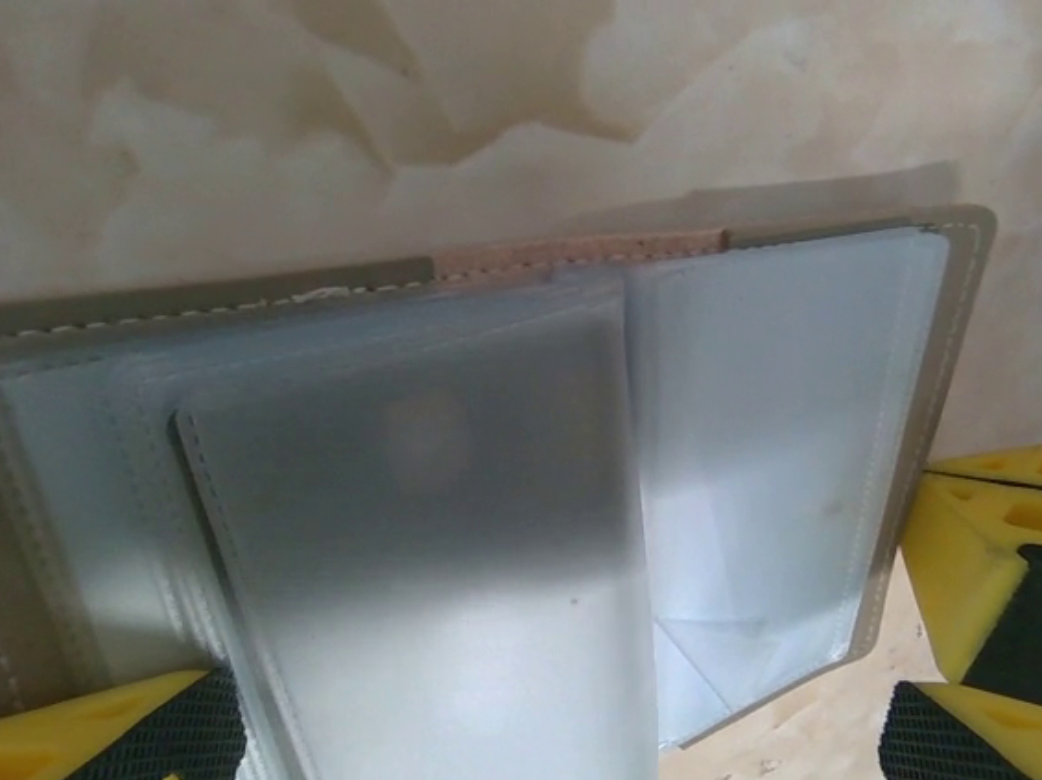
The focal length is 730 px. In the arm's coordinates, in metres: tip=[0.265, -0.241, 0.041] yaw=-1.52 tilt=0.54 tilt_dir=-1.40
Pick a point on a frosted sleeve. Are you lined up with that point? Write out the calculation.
Frosted sleeve: pixel (425, 590)
Spot straight below the gripper: (505, 642)
Error right in the picture ≈ -0.011 m
Error up in the picture ≈ 0.013 m
Picture right, in the arm's axes = (cos(yaw), sin(yaw)) = (cos(-1.52), sin(-1.52)) = (0.051, -0.999)
Picture up, in the arm's axes = (-sin(yaw), cos(yaw)) = (0.999, 0.051)
Move = error right × picture right + error up × picture up = -0.011 × (0.051, -0.999) + 0.013 × (0.999, 0.051) = (0.012, 0.012) m
New position = tip + move = (0.265, -0.241) + (0.012, 0.012) = (0.277, -0.229) m
Distance to move = √(0.012² + 0.012²) = 0.017 m
Lined up (within 0.02 m)? 0.017 < 0.02, so yes
